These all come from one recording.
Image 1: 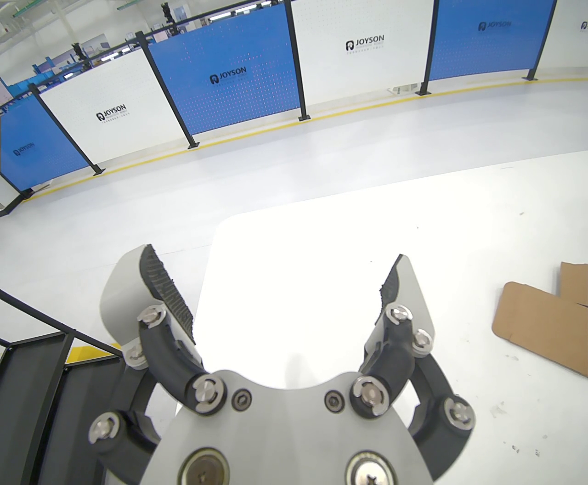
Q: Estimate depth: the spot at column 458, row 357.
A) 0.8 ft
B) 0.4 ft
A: A
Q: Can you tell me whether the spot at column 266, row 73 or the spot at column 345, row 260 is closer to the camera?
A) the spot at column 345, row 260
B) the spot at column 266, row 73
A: A
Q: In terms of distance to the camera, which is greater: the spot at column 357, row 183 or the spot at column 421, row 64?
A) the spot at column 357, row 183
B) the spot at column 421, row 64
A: B
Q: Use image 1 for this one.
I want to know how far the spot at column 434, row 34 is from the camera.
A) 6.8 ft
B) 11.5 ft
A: A
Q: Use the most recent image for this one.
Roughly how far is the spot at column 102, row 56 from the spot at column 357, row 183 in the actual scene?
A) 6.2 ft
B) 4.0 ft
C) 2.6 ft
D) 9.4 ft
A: D
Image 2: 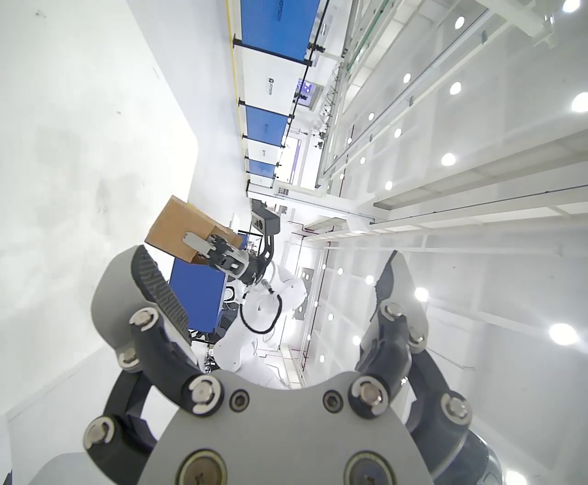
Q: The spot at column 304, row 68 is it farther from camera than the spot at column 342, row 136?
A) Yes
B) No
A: B
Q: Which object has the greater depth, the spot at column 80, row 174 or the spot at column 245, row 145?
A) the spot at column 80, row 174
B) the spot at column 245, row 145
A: B
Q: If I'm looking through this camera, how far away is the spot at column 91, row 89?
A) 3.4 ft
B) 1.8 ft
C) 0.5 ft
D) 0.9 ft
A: D
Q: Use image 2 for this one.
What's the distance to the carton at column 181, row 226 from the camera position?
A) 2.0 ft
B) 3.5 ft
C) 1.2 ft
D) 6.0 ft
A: C
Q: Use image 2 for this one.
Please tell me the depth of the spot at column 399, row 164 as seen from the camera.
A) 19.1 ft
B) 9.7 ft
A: A
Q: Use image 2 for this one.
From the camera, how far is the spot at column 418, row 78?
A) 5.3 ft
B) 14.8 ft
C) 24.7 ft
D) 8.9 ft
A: B
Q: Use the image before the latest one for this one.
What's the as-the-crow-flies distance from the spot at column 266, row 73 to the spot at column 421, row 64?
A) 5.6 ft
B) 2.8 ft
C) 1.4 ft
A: A
